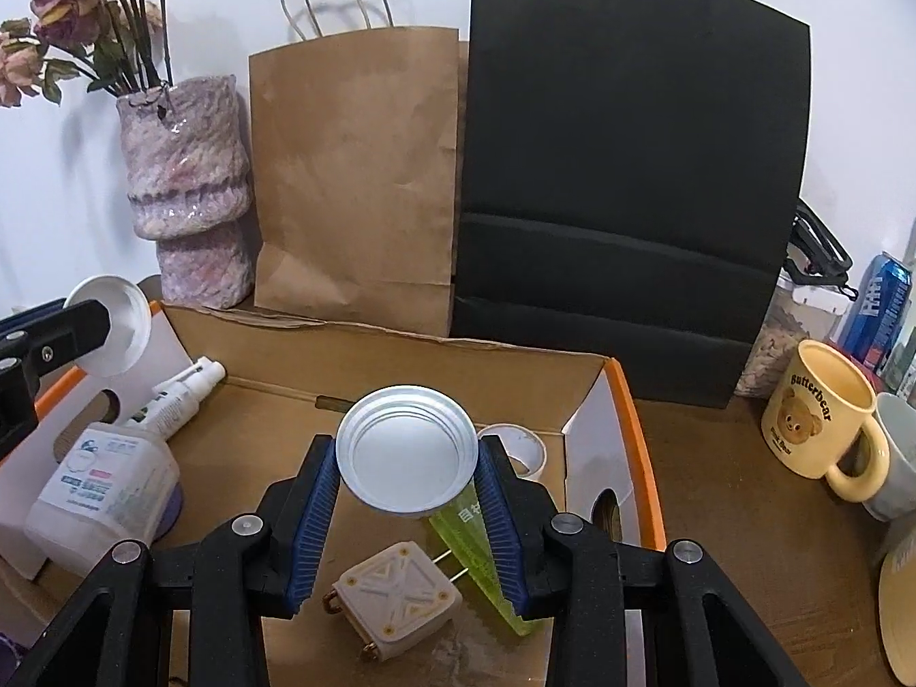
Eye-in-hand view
Prompt: Using screen coordinates where y increases downward, is the dy needed to move a cursor from the white spray bottle at (x=178, y=396) to the cream square plug negative or positive?
Response: Positive.

Prompt: If I put my fingers on the left side of the white jug, from the camera's view, are they between the white jug and the round silver-white lid?
Response: No.

Prompt: When pixel columns are numbered from the right, which object has the smaller column index, the cream square plug or the white jug?
Response: The cream square plug.

Prompt: Seen from the camera, in which direction would pushing the round silver-white lid sideways never bring it nearer to the white spray bottle at (x=178, y=396): left or right?
Response: Right.

Prompt: To move the view from the cream square plug over to the white spray bottle at (x=178, y=396), should the camera pan right or left?
Response: Left.

